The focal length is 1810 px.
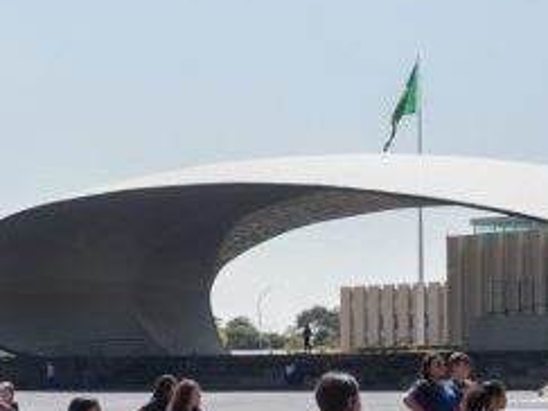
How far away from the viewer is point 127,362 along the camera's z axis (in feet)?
241

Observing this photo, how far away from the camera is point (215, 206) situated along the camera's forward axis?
7969 centimetres

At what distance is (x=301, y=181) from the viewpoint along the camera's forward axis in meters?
71.3

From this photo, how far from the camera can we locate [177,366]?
69.4m

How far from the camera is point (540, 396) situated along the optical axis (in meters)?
49.4

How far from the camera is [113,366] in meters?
73.5

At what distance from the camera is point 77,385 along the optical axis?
7335 centimetres

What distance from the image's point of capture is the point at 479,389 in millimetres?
13773
